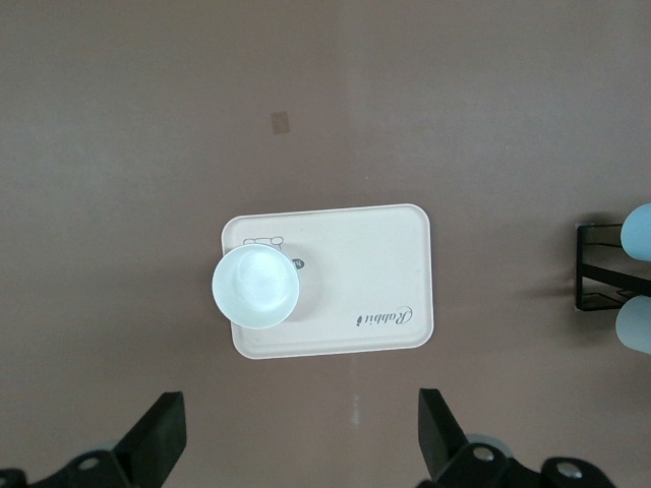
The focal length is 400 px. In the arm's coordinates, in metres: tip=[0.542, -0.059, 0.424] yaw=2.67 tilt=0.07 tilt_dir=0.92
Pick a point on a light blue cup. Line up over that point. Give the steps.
Light blue cup: pixel (256, 287)
Going straight down, the gripper lands at: (325, 245)
Error right in the picture ≈ -0.102 m
Error up in the picture ≈ -0.056 m
Picture right, in the arm's axes = (cos(yaw), sin(yaw)) = (cos(2.67), sin(2.67)) = (-0.891, 0.454)
Picture up, in the arm's axes = (-sin(yaw), cos(yaw)) = (-0.454, -0.891)
Move = error right × picture right + error up × picture up = -0.102 × (-0.891, 0.454) + (-0.056) × (-0.454, -0.891) = (0.116, 0.004) m
New position = tip + move = (0.542, -0.059) + (0.116, 0.004) = (0.658, -0.055) m
Distance to move = √(0.116² + 0.004²) = 0.116 m
Lined up to begin with (within 0.02 m)? 0.116 ≥ 0.02, so no
